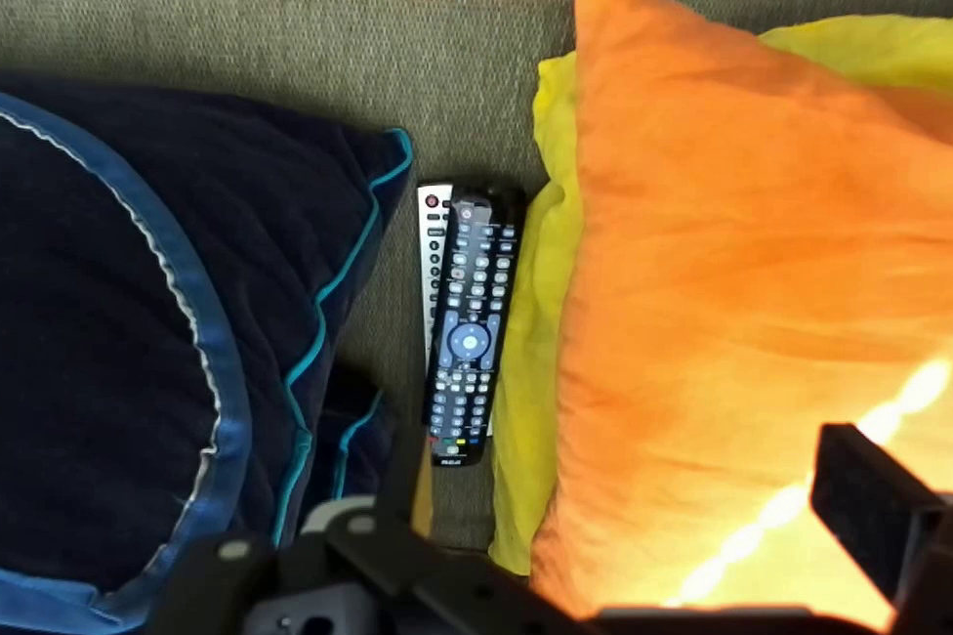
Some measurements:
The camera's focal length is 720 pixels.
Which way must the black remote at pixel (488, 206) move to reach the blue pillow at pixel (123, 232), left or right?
left

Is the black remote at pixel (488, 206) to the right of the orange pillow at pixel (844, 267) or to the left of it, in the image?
left

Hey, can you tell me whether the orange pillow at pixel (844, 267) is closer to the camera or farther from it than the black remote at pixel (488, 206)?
closer

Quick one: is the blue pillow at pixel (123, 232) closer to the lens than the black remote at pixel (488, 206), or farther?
closer

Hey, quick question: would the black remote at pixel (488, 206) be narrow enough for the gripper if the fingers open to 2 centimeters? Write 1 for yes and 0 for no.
0

